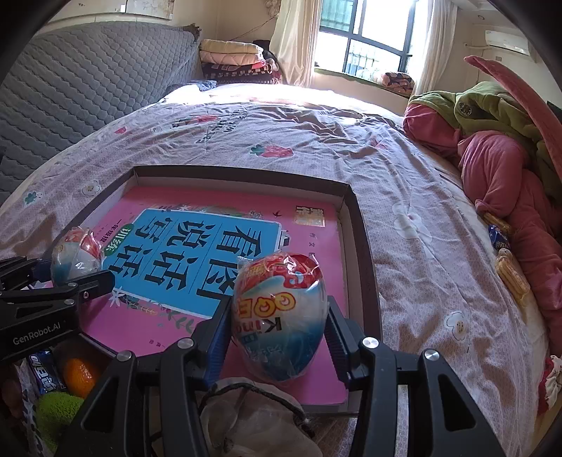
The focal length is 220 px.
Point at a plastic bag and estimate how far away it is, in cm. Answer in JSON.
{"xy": [280, 303], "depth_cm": 9.0}
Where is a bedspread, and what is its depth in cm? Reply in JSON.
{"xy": [438, 280], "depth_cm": 18.3}
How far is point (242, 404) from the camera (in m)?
0.091
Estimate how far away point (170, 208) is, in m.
0.226
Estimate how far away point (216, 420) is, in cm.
8.3
